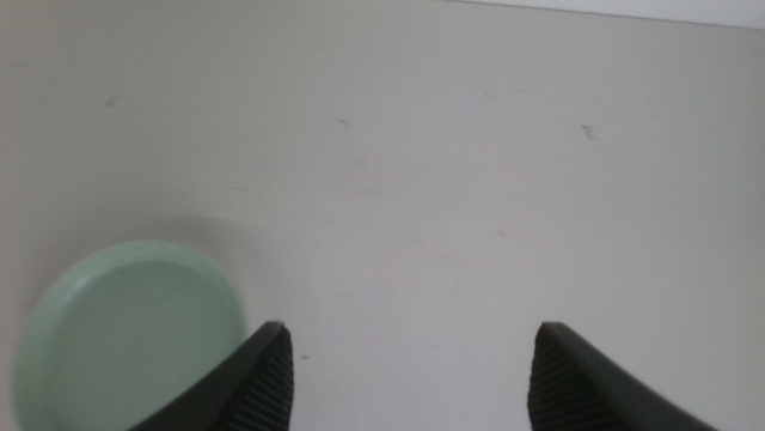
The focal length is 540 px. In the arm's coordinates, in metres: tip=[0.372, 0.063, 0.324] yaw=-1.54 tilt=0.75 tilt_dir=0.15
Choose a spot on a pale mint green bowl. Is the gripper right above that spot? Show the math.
Pale mint green bowl: at (134, 328)
Spot straight below the gripper: (436, 419)
Error right in the image ≈ -0.243 m
Error up in the image ≈ 0.069 m
Image right, in the arm's axes = (cos(yaw), sin(yaw)) = (cos(-1.54), sin(-1.54)) = (0.031, -1.000)
Image up, in the arm's axes = (-sin(yaw), cos(yaw)) = (1.000, 0.031)
Move = error right × image right + error up × image up = -0.243 × (0.031, -1.000) + 0.069 × (1.000, 0.031) = (0.061, 0.245) m
Target = tip + move = (0.372, 0.063) + (0.061, 0.245) = (0.433, 0.308) m
Length of the move = √(0.061² + 0.245²) = 0.252 m
Lined up (within 0.02 m)? 0.252 ≥ 0.02, so no
